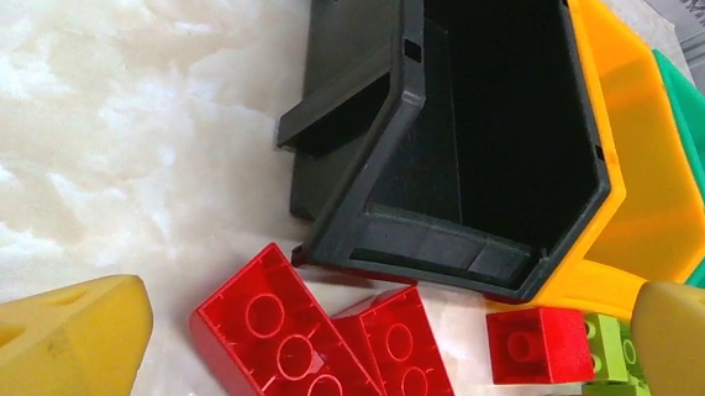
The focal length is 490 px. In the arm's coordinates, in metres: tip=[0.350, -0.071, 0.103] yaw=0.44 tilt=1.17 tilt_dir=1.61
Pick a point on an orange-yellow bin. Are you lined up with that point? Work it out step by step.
Orange-yellow bin: pixel (648, 233)
Going straight down, the gripper lands at: (226, 341)
Error right in the picture ≈ 0.245 m
Error up in the picture ≈ 0.080 m
Picture right, in the arm's axes = (cos(yaw), sin(yaw)) = (cos(0.44), sin(0.44)) = (0.905, 0.426)
Picture up, in the arm's axes = (-sin(yaw), cos(yaw)) = (-0.426, 0.905)
Move = error right × picture right + error up × picture up = 0.245 × (0.905, 0.426) + 0.080 × (-0.426, 0.905) = (0.188, 0.177) m
Goal = tip + move = (0.350, -0.071) + (0.188, 0.177) = (0.538, 0.106) m
Distance to move = √(0.188² + 0.177²) = 0.258 m
Lined up (within 0.02 m)? 0.258 ≥ 0.02, so no
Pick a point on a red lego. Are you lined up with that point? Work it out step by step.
Red lego: pixel (264, 337)
Going straight down, the gripper lands at: (226, 341)
Error right in the picture ≈ 0.011 m
Error up in the picture ≈ 0.002 m
Picture right, in the arm's axes = (cos(yaw), sin(yaw)) = (cos(0.44), sin(0.44)) = (0.905, 0.426)
Picture up, in the arm's axes = (-sin(yaw), cos(yaw)) = (-0.426, 0.905)
Move = error right × picture right + error up × picture up = 0.011 × (0.905, 0.426) + 0.002 × (-0.426, 0.905) = (0.009, 0.006) m
Goal = tip + move = (0.350, -0.071) + (0.009, 0.006) = (0.359, -0.065) m
Distance to move = √(0.009² + 0.006²) = 0.011 m
Lined up (within 0.02 m)? 0.011 < 0.02, so yes
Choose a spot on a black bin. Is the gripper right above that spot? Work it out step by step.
Black bin: pixel (442, 133)
Going straight down, the gripper lands at: (226, 341)
Error right in the picture ≈ 0.113 m
Error up in the picture ≈ 0.119 m
Picture right, in the arm's axes = (cos(yaw), sin(yaw)) = (cos(0.44), sin(0.44)) = (0.905, 0.426)
Picture up, in the arm's axes = (-sin(yaw), cos(yaw)) = (-0.426, 0.905)
Move = error right × picture right + error up × picture up = 0.113 × (0.905, 0.426) + 0.119 × (-0.426, 0.905) = (0.052, 0.156) m
Goal = tip + move = (0.350, -0.071) + (0.052, 0.156) = (0.402, 0.085) m
Distance to move = √(0.052² + 0.156²) = 0.164 m
Lined up (within 0.02 m)? 0.164 ≥ 0.02, so no
